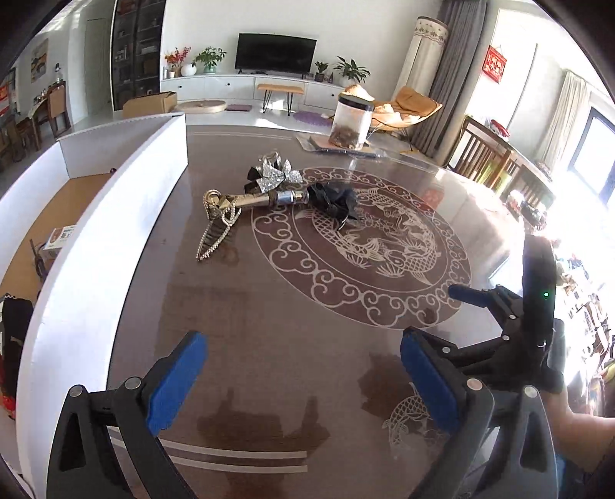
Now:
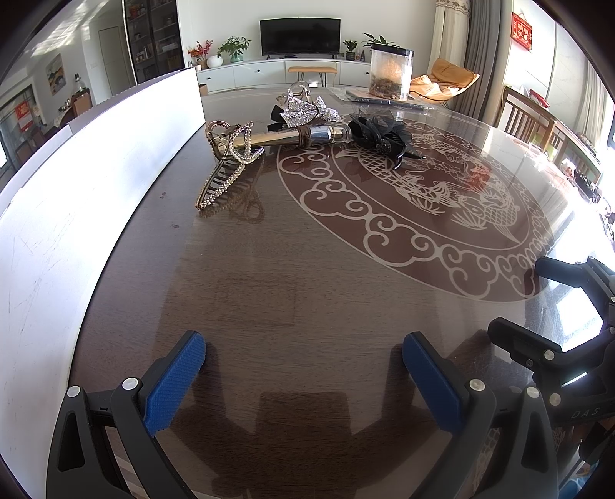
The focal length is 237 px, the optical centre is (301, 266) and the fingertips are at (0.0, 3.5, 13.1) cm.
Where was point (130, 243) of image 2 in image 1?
[144, 282]
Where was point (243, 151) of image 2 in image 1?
[229, 216]
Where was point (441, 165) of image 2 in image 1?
[377, 222]
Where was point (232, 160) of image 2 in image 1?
[220, 221]
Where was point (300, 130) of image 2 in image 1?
[270, 195]
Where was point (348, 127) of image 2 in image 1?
[306, 191]
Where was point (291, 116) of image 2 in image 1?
[264, 182]
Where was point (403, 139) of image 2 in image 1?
[348, 204]
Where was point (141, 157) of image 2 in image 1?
[145, 208]
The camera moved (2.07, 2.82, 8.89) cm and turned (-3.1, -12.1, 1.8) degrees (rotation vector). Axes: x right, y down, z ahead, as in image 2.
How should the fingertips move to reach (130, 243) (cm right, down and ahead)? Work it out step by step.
In image 1: (144, 282)
Lens distortion: noticeable, but triangulation still works here
Corrected for the turn = (144, 282) rotated by (3.1, 12.1, -1.8) degrees = (209, 272)
Disparity in x = 209 - 130 = 79 px
Pixels from centre = 209 - 301 = -92 px
Depth = (focal length * move right - pixels from centre * move ahead) / disparity = (237 * 2.07 - (-92) * 8.89) / 79 = (490.59 - (-817.88)) / 79 = 1308.47 / 79 = 16.6 cm
Right of the camera ≈ -14.9 cm
Down from the camera ≈ -2.0 cm
Offset = (right, down, depth) - fingertips = (-14.9, -2.0, 16.6) - (0.0, 3.5, 13.1) = (-14.9, -5.5, 3.5) cm
Between the fingers? no
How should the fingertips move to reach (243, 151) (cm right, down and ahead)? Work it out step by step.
In image 1: (229, 216)
Lens distortion: too large to triangulate
Depth ≈ 18.9 cm
Right of the camera ≈ -5.1 cm
Down from the camera ≈ -10.2 cm
Offset = (right, down, depth) - fingertips = (-5.1, -10.2, 18.9) - (0.0, 3.5, 13.1) = (-5.1, -13.7, 5.8) cm
Between the fingers? no
